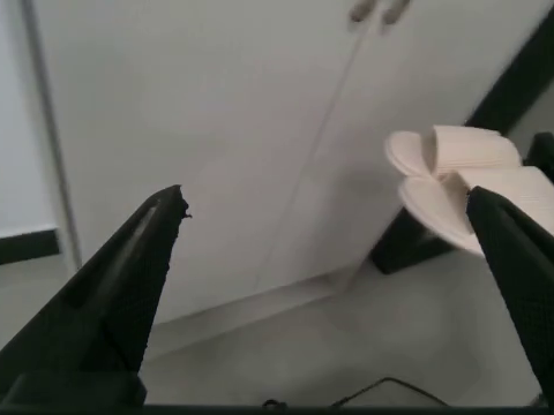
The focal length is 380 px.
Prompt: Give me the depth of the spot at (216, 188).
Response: Estimated at 12 in.

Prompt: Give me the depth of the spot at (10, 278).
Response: Estimated at 24 in.

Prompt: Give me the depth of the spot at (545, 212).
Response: Estimated at 8 in.

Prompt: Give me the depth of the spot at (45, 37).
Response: Estimated at 7 in.

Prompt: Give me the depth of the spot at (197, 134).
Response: Estimated at 10 in.

